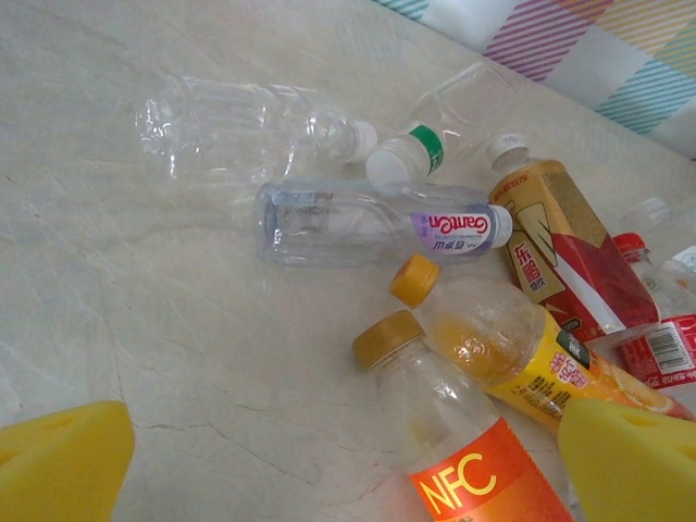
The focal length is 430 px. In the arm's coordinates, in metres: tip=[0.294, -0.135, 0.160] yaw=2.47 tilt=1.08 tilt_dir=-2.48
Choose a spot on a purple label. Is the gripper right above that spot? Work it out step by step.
Purple label: at (450, 234)
Spot straight below the gripper: (227, 485)
Error right in the picture ≈ 0.111 m
Error up in the picture ≈ 0.140 m
Picture right, in the arm's axes = (cos(yaw), sin(yaw)) = (cos(2.47), sin(2.47)) = (-0.783, 0.622)
Picture up, in the arm's axes = (-sin(yaw), cos(yaw)) = (-0.622, -0.783)
Move = error right × picture right + error up × picture up = 0.111 × (-0.783, 0.622) + 0.140 × (-0.622, -0.783) = (-0.174, -0.041) m
Goal = tip + move = (0.294, -0.135) + (-0.174, -0.041) = (0.120, -0.176) m
Distance to move = √((-0.174)² + (-0.041)²) = 0.179 m
Lined up (within 0.02 m)? 0.179 ≥ 0.02, so no
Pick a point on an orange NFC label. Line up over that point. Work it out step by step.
Orange NFC label: at (492, 481)
Spot straight below the gripper: (227, 485)
Error right in the picture ≈ 0.108 m
Error up in the picture ≈ -0.001 m
Picture right, in the arm's axes = (cos(yaw), sin(yaw)) = (cos(2.47), sin(2.47)) = (-0.783, 0.622)
Picture up, in the arm's axes = (-sin(yaw), cos(yaw)) = (-0.622, -0.783)
Move = error right × picture right + error up × picture up = 0.108 × (-0.783, 0.622) + (-0.001) × (-0.622, -0.783) = (-0.084, 0.068) m
Goal = tip + move = (0.294, -0.135) + (-0.084, 0.068) = (0.210, -0.067) m
Distance to move = √((-0.084)² + 0.068²) = 0.108 m
Already lined up (within 0.02 m)? 0.108 ≥ 0.02, so no
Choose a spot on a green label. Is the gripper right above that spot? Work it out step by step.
Green label: at (421, 133)
Spot straight below the gripper: (227, 485)
Error right in the picture ≈ 0.098 m
Error up in the picture ≈ 0.226 m
Picture right, in the arm's axes = (cos(yaw), sin(yaw)) = (cos(2.47), sin(2.47)) = (-0.783, 0.622)
Picture up, in the arm's axes = (-sin(yaw), cos(yaw)) = (-0.622, -0.783)
Move = error right × picture right + error up × picture up = 0.098 × (-0.783, 0.622) + 0.226 × (-0.622, -0.783) = (-0.217, -0.116) m
Goal = tip + move = (0.294, -0.135) + (-0.217, -0.116) = (0.077, -0.251) m
Distance to move = √((-0.217)² + (-0.116)²) = 0.246 m
Lined up (within 0.02 m)? 0.246 ≥ 0.02, so no
